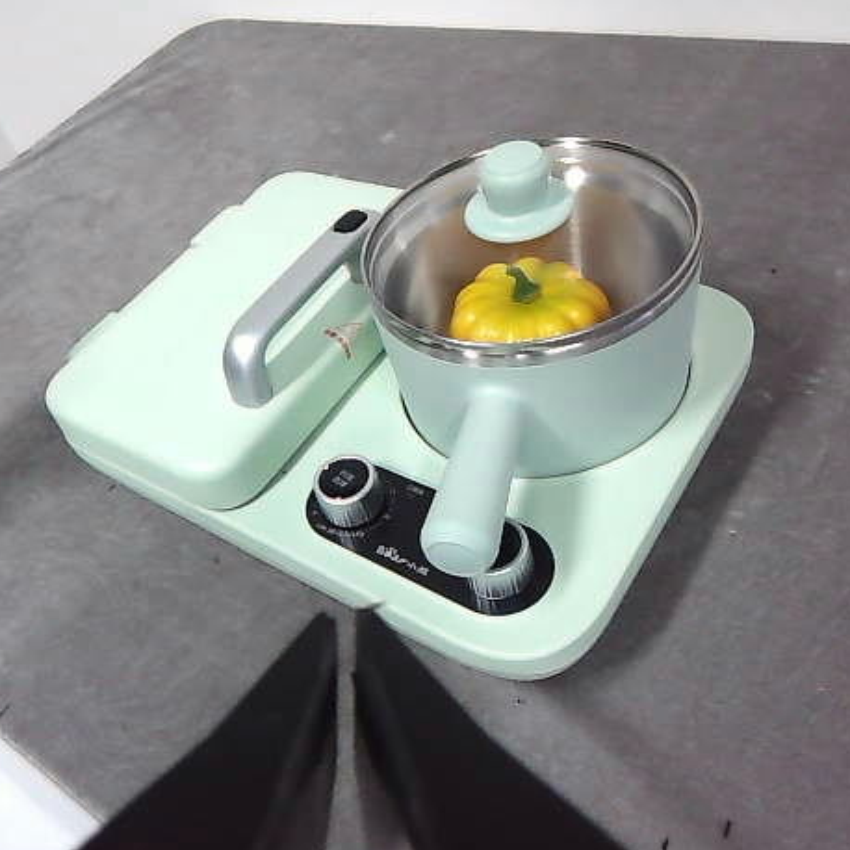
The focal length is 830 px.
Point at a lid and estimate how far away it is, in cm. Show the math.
Pixel: (535, 229)
Edges: (367, 280), (699, 219)
Size in the image = sqrt((699 - 367)**2 + (280 - 219)**2) = 338 px
Real size ~ 15.3 cm
Depth = focal length * real size / size in the image = 830 * 15.3 / 338 = 37.6 cm
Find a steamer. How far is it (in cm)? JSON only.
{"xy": [550, 377], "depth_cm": 36.0}
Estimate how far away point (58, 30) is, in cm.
127.4
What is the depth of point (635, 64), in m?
0.748
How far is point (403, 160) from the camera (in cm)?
74.4
